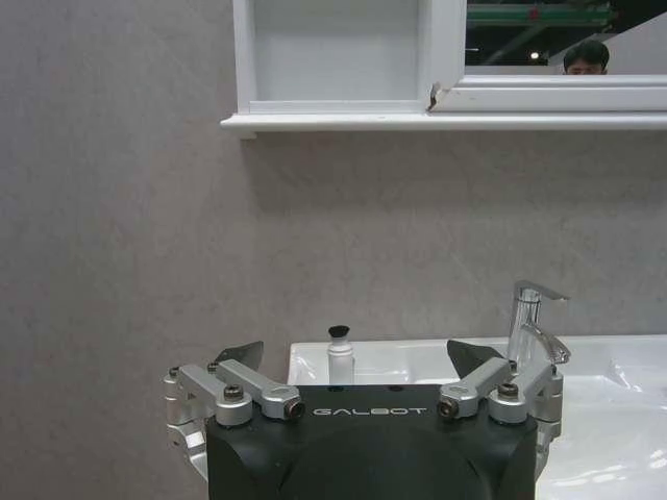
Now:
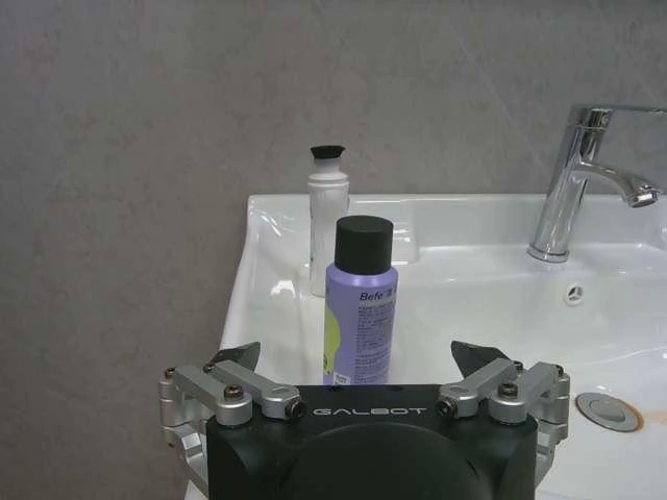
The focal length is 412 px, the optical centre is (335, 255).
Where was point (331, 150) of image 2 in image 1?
[341, 330]
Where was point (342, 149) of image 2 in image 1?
[348, 328]
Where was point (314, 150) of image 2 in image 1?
[331, 330]
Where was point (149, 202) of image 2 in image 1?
[222, 348]
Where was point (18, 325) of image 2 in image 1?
[126, 434]
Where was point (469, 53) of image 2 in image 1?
[443, 244]
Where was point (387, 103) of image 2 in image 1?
[386, 279]
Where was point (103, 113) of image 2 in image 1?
[197, 292]
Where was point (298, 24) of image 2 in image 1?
[324, 234]
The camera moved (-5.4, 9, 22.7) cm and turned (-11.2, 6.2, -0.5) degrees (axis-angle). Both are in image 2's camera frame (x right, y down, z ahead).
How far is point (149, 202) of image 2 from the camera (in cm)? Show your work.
Same point in image 1: (222, 348)
Lens distortion: small
Without the rotation = (222, 348) rotated by (11.2, -6.2, 0.5) degrees = (175, 267)
Parallax in y = 267 - 202 = 65 px
Pixels from centre = 267 - 255 = 12 px
Depth = (focal length · move down - pixels from centre · move ahead) / parallax = (412 · 9 - 12 · 22.7) / 65 = (3708 - 272.4) / 65 = 3435.6 / 65 = 52.9 cm
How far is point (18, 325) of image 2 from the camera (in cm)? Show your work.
Same point in image 1: (126, 434)
Lens distortion: small
Without the rotation = (126, 434) rotated by (11.2, -6.2, 0.5) degrees = (81, 351)
Parallax in x = 81 - 18 = 63 px
Pixels from centre = 81 - 335 = -254 px
Depth = (focal length · move right - pixels from centre · move ahead) / parallax = (412 · (-5.4) - (-254) · 22.7) / 63 = (-2224.8 - (-5765.8)) / 63 = 3541 / 63 = 56.2 cm
